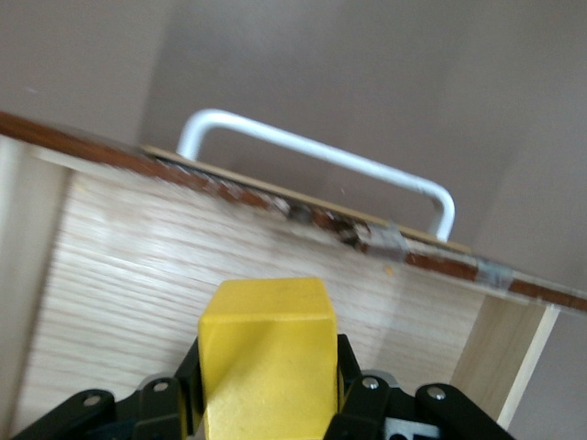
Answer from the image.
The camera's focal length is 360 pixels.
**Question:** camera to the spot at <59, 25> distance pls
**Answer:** 290 millimetres

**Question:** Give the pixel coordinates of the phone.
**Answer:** not in this picture

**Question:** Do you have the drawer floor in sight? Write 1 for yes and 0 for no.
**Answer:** 1

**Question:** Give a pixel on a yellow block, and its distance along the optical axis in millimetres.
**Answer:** <267, 352>, 127 millimetres

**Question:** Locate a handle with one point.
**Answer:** <323, 153>

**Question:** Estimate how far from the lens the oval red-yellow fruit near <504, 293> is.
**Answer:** not visible

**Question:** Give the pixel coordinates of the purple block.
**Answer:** purple block not found

